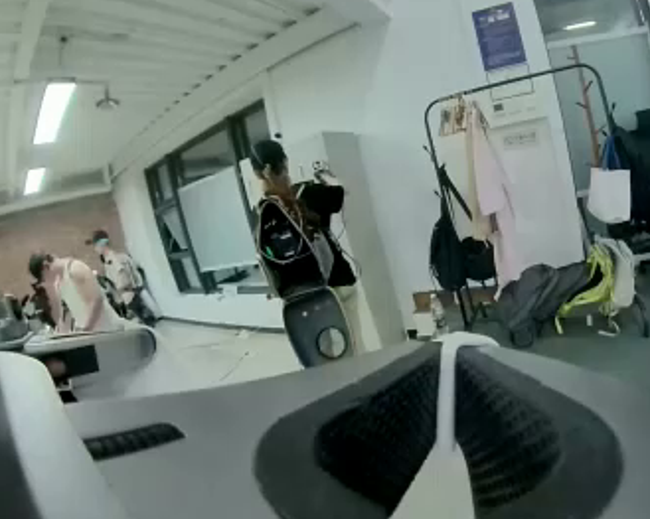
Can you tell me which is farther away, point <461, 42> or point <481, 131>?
point <461, 42>
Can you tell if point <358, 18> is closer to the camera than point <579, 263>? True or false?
false
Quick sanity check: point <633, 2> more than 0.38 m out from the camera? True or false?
true
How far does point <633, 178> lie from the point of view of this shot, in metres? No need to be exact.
about 0.9 m
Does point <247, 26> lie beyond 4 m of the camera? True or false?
false
